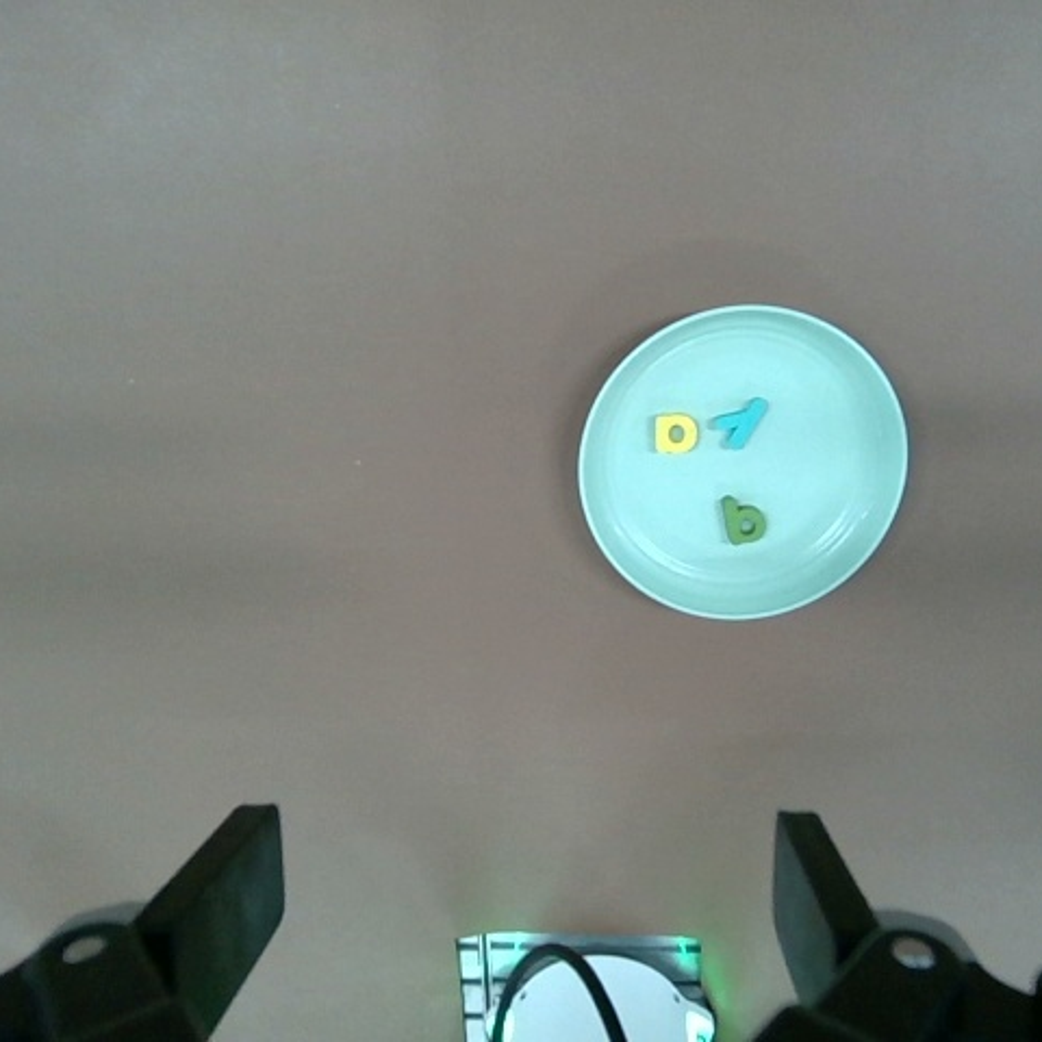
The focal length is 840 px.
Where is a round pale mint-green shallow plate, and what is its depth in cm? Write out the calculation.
Pixel: (743, 526)
Endpoints: (580, 463), (906, 463)
Span in the image = 906 - 580 = 326 px
Actual span ~ 19.5 cm
Depth = focal length * actual span / span in the image = 840 * 19.5 / 326 = 50.2 cm
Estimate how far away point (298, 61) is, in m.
0.456
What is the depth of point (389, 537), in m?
0.552
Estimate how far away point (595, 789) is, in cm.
61.7
